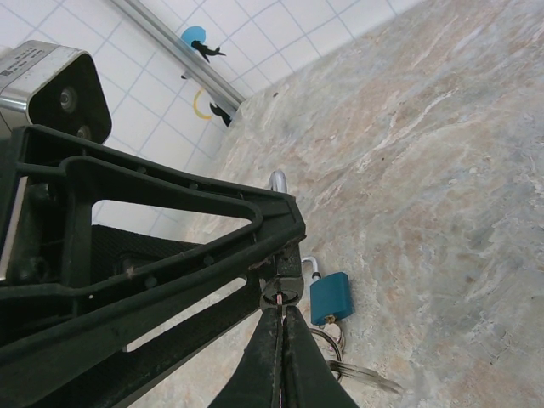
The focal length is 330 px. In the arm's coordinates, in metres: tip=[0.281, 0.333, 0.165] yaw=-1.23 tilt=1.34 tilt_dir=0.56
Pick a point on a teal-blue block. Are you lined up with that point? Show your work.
Teal-blue block: pixel (329, 292)
Spot straight below the gripper: (282, 325)
Gap right in the picture ~ -0.076 m (measured in the arm's xy plane; from this camera angle, the point appears right of the landing spot)
Gap up in the picture ~ 0.102 m
Picture right, in the arm's axes = (cos(yaw), sin(yaw)) = (cos(-1.23), sin(-1.23)) = (0.334, -0.942)
Picture up, in the arm's axes = (-sin(yaw), cos(yaw)) = (0.942, 0.334)
Move = gap right * picture right + gap up * picture up = -0.076 * (0.334, -0.942) + 0.102 * (0.942, 0.334) = (0.071, 0.106) m
Target = tip + move = (0.281, 0.333) + (0.071, 0.106) = (0.352, 0.439) m
Distance to move = sqrt(0.071**2 + 0.106**2) = 0.128 m
Lined up (within 0.02 m)? 0.128 >= 0.02, so no
